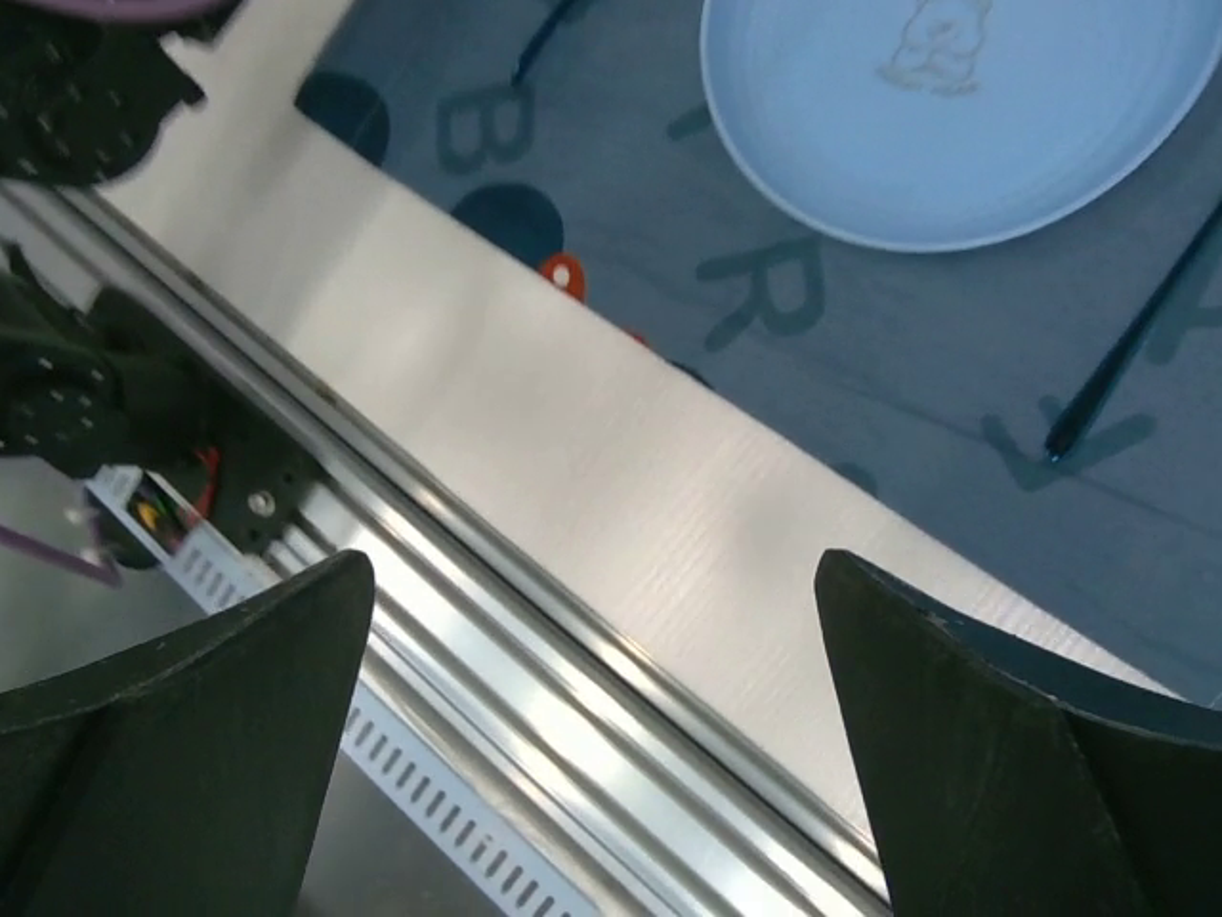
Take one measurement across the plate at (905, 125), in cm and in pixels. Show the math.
Physical size ≈ 17.3 cm
Edge pixels: (716, 126), (1175, 126)
Size in the image = 1175 - 716 = 459 px
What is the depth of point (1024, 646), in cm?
9.8
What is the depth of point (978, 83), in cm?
31.5
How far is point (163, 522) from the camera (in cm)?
45.4
